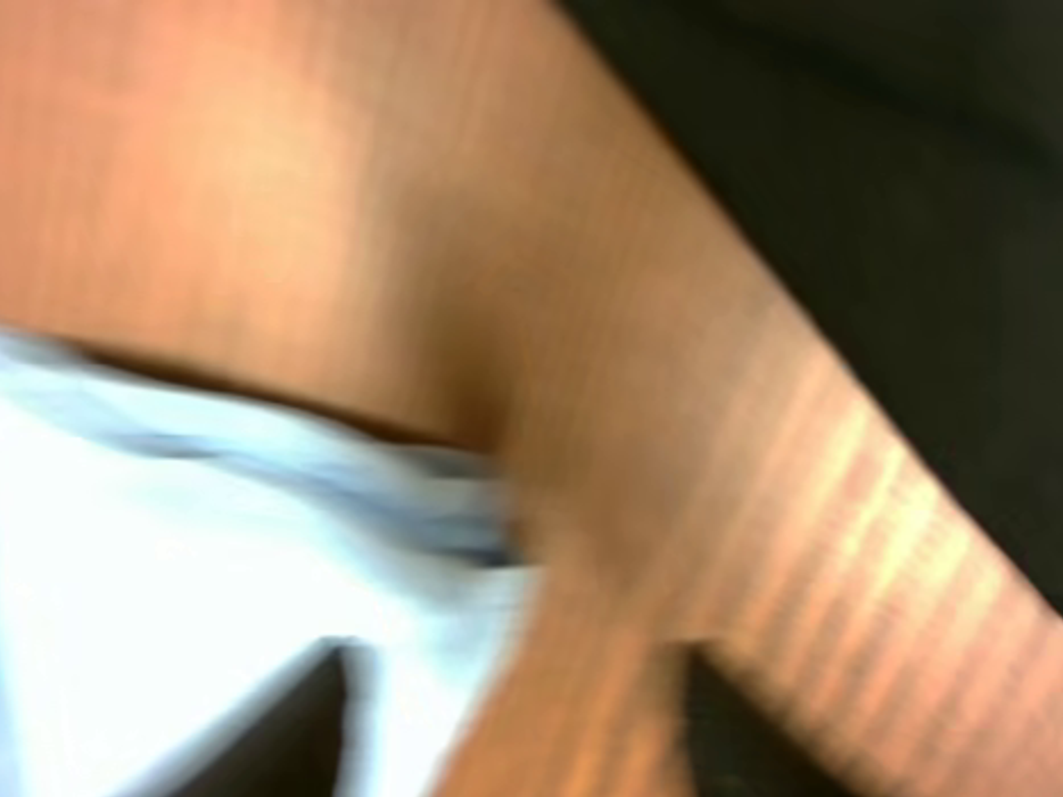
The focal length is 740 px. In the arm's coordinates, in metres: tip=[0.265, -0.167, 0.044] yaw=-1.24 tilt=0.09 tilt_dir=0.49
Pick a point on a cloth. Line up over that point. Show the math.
Cloth: pixel (96, 547)
Spot straight below the gripper: (517, 495)
Gap right in the picture ≈ -0.088 m
Gap up in the picture ≈ -0.014 m
Picture right, in the arm's axes = (cos(yaw), sin(yaw)) = (cos(-1.24), sin(-1.24)) = (0.325, -0.946)
Picture up, in the arm's axes = (-sin(yaw), cos(yaw)) = (0.946, 0.325)
Move = gap right · picture right + gap up · picture up = -0.088 · (0.325, -0.946) + (-0.014) · (0.946, 0.325) = (-0.042, 0.079) m
New position = tip + move = (0.265, -0.167) + (-0.042, 0.079) = (0.223, -0.088) m
Length of the move = √((-0.042)² + 0.079²) = 0.089 m
Already lined up (within 0.02 m)? 0.089 ≥ 0.02, so no
